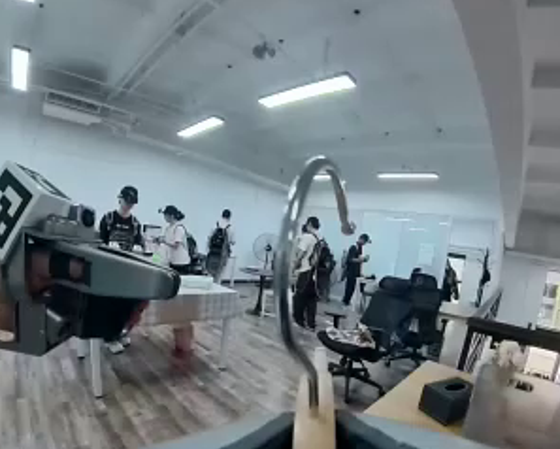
What's the distance from my viewpoint to the spot at pixel (400, 163) (meters)? Roughly is fine. Format: JSON
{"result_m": 5.7}
How far is the spot at pixel (189, 38) from where the picture was taken (meters)? Roughly is fine. Format: JSON
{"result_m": 3.4}
How much further from the lens than the spot at pixel (225, 51) is the spot at pixel (170, 110) (meters)? Roughly is fine. Format: JSON
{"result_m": 1.5}
Report the point-to-point distance between the spot at pixel (225, 51) and the spot at pixel (400, 163). Use meters. Roughly is fine. Format: JSON
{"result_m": 3.9}
